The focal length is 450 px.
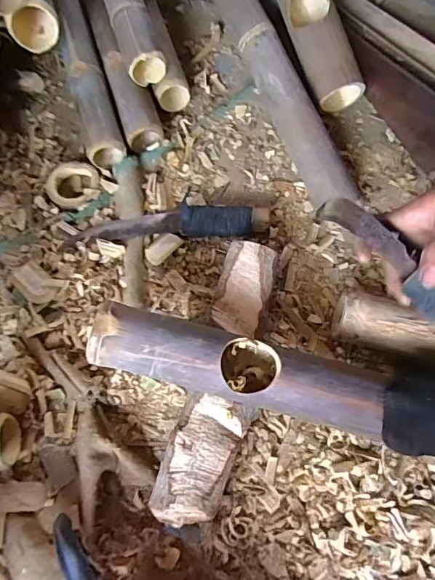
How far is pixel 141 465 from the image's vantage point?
521mm

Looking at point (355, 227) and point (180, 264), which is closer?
point (355, 227)

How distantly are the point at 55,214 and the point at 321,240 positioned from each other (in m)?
0.382

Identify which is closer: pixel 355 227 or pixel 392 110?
pixel 355 227

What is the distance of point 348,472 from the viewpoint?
1.717 feet

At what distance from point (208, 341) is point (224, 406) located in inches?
3.31

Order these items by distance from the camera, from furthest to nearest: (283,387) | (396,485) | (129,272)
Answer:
(129,272)
(396,485)
(283,387)

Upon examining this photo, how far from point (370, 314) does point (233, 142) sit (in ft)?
1.150

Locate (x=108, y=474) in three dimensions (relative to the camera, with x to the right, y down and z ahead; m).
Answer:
(-0.128, 0.217, 0.528)

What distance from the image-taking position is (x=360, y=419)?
468 millimetres

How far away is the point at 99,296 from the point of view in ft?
1.967

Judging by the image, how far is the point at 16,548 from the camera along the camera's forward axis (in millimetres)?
496

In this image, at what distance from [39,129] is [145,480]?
0.548m

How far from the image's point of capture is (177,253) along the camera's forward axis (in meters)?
0.627

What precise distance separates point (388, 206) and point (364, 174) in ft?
0.205

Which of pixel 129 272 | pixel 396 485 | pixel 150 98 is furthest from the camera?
pixel 150 98

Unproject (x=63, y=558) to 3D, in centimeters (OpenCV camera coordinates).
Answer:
(-16.9, 29.5, 49.3)

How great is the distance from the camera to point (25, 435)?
53.8 centimetres

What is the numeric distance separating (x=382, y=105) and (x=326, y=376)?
483 mm

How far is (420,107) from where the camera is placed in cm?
70.2

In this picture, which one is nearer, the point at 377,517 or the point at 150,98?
the point at 377,517

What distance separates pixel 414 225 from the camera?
43.9cm

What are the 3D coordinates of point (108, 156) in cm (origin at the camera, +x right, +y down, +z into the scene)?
(-16.5, -20.1, 67.7)
